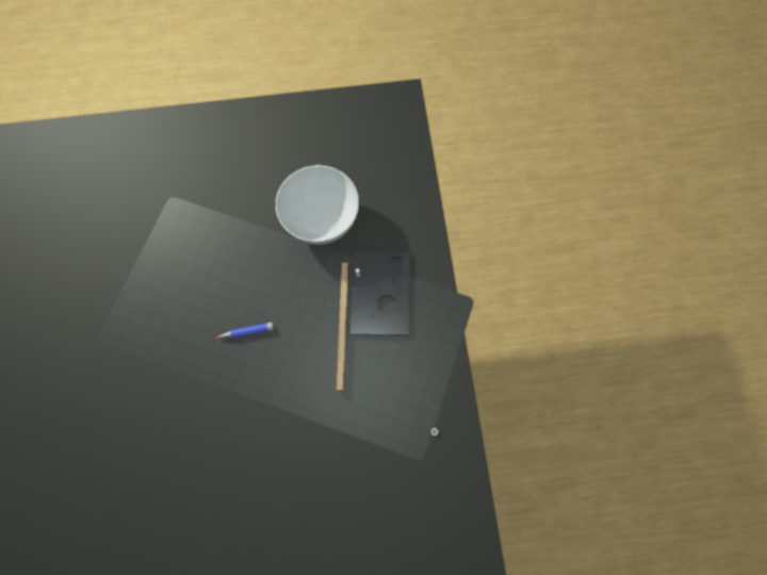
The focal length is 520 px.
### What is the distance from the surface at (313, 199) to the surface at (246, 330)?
around 27.1 centimeters

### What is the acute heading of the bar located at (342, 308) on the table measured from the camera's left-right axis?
around 89°

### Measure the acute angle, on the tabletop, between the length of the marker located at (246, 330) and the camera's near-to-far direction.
around 78°

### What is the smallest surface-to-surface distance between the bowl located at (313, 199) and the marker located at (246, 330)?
around 15.0 centimeters

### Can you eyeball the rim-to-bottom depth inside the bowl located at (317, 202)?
around 6.7 centimeters

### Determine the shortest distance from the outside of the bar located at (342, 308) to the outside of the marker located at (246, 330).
around 11.5 centimeters

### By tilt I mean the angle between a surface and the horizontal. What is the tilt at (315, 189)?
around 50°

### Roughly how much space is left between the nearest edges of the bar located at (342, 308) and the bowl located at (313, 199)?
around 4.2 centimeters

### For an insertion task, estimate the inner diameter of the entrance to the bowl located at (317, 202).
around 14.0 centimeters

